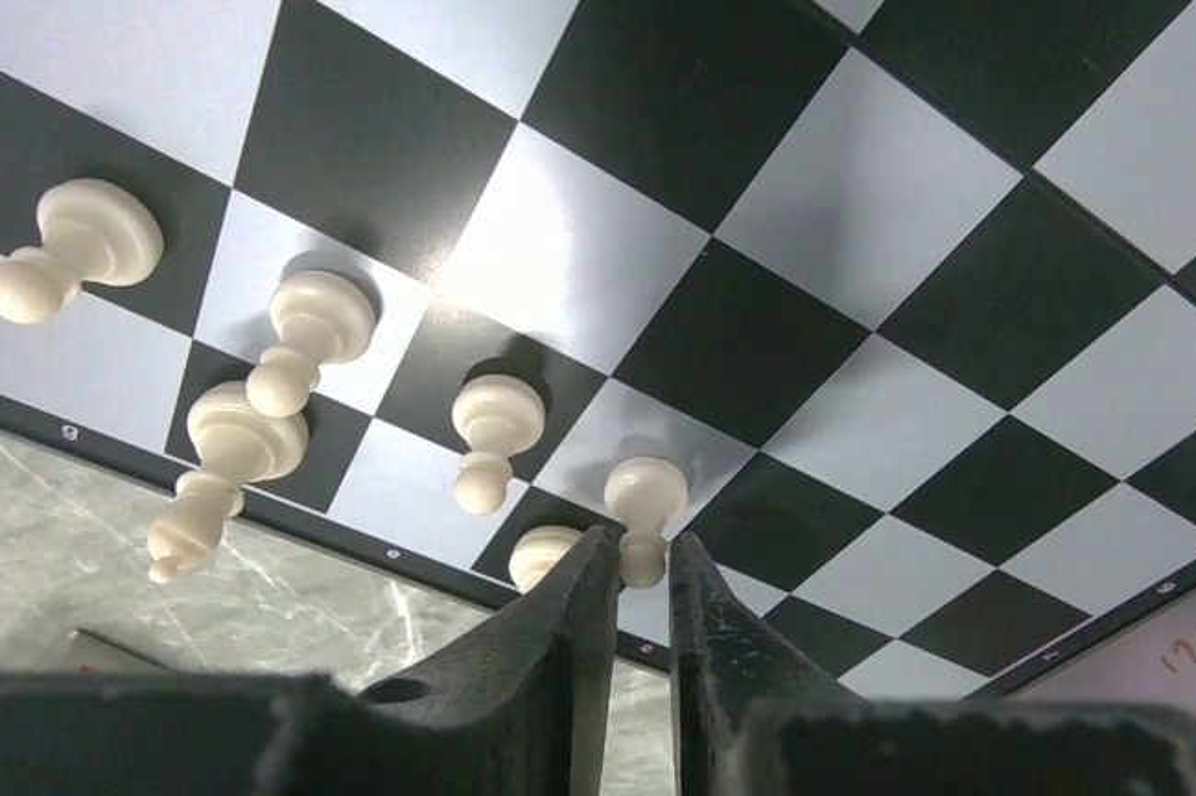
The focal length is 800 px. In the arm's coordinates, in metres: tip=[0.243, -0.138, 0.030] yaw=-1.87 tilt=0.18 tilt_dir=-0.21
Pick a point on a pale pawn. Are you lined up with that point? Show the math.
Pale pawn: at (100, 229)
Going straight down, the gripper lands at: (646, 500)
Gap right in the image ≈ -0.077 m
Gap up in the image ≈ 0.060 m
Image right, in the arm's axes = (cos(yaw), sin(yaw)) = (cos(-1.87), sin(-1.87)) = (-0.295, -0.956)
Image up, in the arm's axes = (-sin(yaw), cos(yaw)) = (0.956, -0.295)
Move = gap right * image right + gap up * image up = -0.077 * (-0.295, -0.956) + 0.060 * (0.956, -0.295) = (0.080, 0.056) m
Target = tip + move = (0.243, -0.138) + (0.080, 0.056) = (0.323, -0.082) m
Distance to move = sqrt(0.080^2 + 0.056^2) = 0.098 m
Lined up (within 0.02 m)? 0.098 >= 0.02, so no
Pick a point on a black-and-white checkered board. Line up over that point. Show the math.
Black-and-white checkered board: at (984, 268)
Going straight down, the gripper lands at: (646, 500)
Gap right in the image ≈ 0.053 m
Gap up in the image ≈ 0.053 m
Image right, in the arm's axes = (cos(yaw), sin(yaw)) = (cos(-1.87), sin(-1.87)) = (-0.295, -0.956)
Image up, in the arm's axes = (-sin(yaw), cos(yaw)) = (0.956, -0.295)
Move = gap right * image right + gap up * image up = 0.053 * (-0.295, -0.956) + 0.053 * (0.956, -0.295) = (0.035, -0.066) m
Target = tip + move = (0.243, -0.138) + (0.035, -0.066) = (0.278, -0.204) m
Distance to move = sqrt(0.035^2 + (-0.066)^2) = 0.075 m
Lined up to begin with (within 0.02 m)? 0.075 >= 0.02, so no
